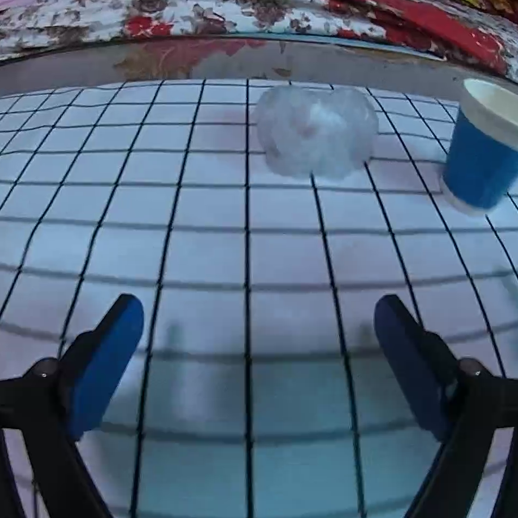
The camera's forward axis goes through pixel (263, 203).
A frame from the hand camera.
**Along the camera axes (x right, y down, z forward), how far is the white tissue from the camera in each direction? Give signed values in cm.**
(3.6, -5.0, 20.8)

**Give the position of the blue paper cup in the camera frame (x right, y down, z forward), in cm.**
(14.9, -5.0, 16.0)

